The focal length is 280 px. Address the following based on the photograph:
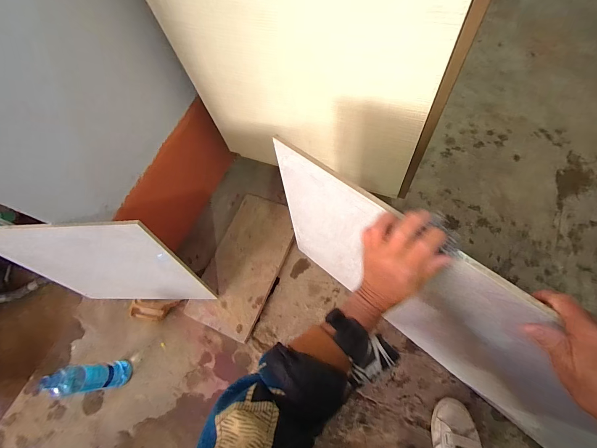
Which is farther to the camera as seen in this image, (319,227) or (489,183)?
(489,183)

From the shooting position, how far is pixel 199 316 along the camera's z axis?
0.78 meters

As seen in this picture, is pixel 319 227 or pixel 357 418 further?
pixel 357 418

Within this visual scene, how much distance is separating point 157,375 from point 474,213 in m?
0.99

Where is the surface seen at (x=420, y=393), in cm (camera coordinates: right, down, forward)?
(29.1, 40.2, 67.3)

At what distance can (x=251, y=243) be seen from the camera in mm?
841

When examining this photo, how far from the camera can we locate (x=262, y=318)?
2.519 feet

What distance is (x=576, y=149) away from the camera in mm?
829

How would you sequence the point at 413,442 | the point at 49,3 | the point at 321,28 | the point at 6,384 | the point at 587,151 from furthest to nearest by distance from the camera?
the point at 6,384 → the point at 587,151 → the point at 413,442 → the point at 49,3 → the point at 321,28

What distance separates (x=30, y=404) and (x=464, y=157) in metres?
1.46

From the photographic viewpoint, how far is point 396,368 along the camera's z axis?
685mm

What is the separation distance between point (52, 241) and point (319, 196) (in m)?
0.72

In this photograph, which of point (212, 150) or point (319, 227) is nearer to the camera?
point (319, 227)

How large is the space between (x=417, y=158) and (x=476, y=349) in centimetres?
36.1

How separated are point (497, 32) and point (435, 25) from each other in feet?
3.27

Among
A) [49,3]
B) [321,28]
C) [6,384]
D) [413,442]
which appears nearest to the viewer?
[321,28]

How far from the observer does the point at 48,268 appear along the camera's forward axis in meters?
0.78

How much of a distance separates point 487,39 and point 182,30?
1109 millimetres

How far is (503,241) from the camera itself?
0.76 metres

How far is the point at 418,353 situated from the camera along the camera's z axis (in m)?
0.69

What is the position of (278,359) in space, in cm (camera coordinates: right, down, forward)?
(-2.3, 15.9, 33.2)

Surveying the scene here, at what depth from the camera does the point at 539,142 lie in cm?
85.1

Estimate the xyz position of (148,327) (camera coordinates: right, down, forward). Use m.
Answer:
(-0.435, 0.300, 0.817)
